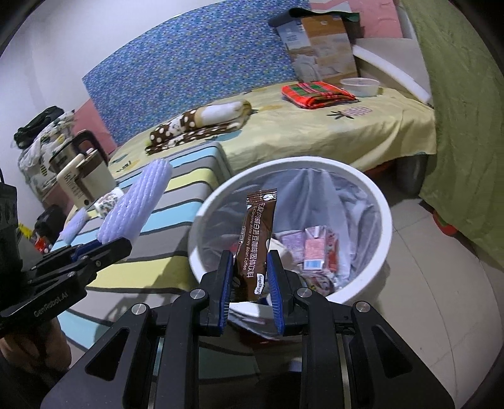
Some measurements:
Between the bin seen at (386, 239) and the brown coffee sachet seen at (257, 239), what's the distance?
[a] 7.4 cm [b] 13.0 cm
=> [b]
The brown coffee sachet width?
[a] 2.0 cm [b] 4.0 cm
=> [a]
